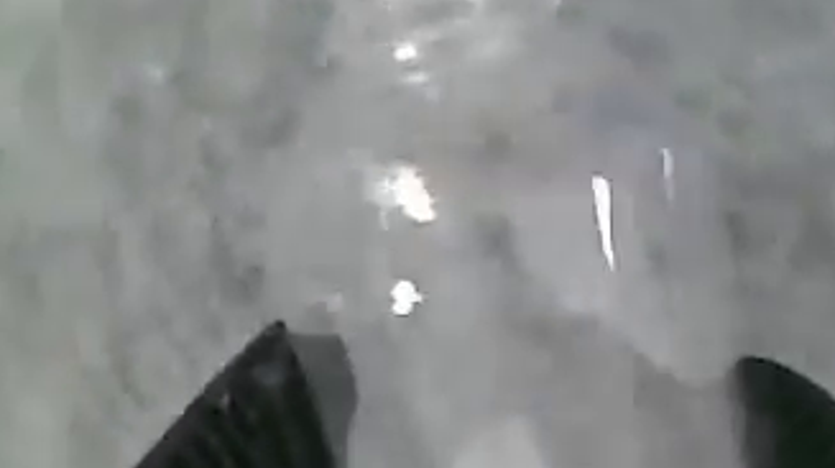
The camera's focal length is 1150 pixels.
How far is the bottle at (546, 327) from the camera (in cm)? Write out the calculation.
Physical span ≈ 4.7 cm
Edge pixels: (341, 335), (734, 321)
Span in pixels = sqrt((734 - 341)^2 + (335 - 321)^2) = 393 px
Depth = focal length * physical span / span in pixels = 1150 * 4.7 / 393 = 13.8 cm
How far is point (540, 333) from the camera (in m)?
0.136
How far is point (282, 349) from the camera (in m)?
0.133
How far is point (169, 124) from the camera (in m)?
0.129
